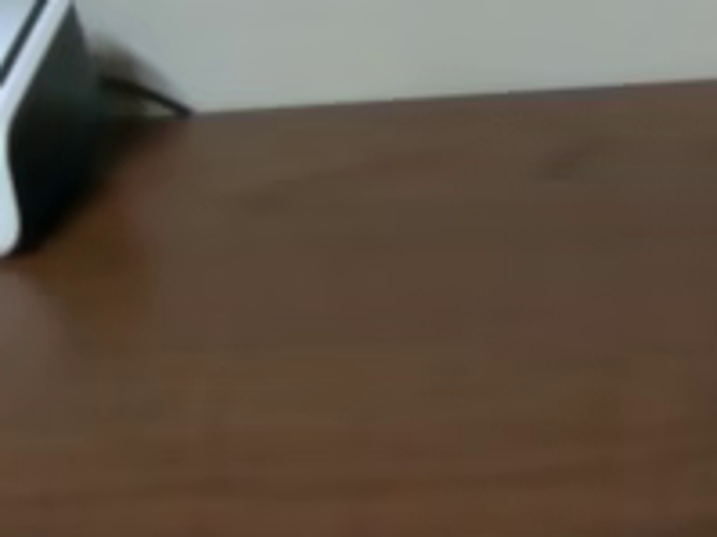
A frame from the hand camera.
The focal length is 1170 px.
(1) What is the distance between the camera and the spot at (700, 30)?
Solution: 57.2 centimetres
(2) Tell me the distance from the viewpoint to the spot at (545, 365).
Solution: 39.7 centimetres
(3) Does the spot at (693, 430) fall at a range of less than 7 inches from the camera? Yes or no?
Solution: no
